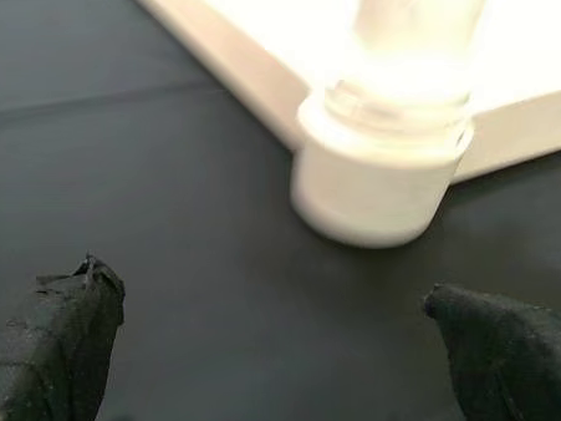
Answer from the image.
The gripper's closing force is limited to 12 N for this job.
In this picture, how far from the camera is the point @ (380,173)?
Roughly 170mm.
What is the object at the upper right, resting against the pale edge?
It looks like a clear bottle or jar lying with its wide white cap toward the camera.
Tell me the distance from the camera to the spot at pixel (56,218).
It's 196mm away.
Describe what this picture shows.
Two dark, wrapped gripper fingers reach over a dark grey surface toward a white-capped clear container beside a bright, pale-edged object.
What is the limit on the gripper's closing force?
12 N
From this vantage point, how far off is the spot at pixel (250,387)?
The depth is 152mm.
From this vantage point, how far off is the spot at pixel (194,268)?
That's 185mm.
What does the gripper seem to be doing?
Probably reaching to grasp the capped container
